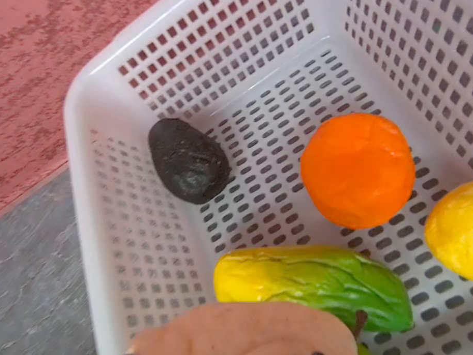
**How much length does the dark avocado at (187, 169) have in cm? Return JSON.**
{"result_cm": 7.9}

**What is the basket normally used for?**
Holding and carrying items

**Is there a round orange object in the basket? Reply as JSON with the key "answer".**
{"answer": "yes"}

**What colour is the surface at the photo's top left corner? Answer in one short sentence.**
It is reddish pink.

